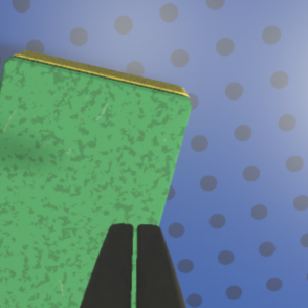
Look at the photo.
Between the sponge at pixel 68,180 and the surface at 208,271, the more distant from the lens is the surface at 208,271.
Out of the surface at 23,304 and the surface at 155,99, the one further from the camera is the surface at 23,304.
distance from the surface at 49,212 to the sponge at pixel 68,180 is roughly 1.5 centimeters
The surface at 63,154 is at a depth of 16.9 centimeters.
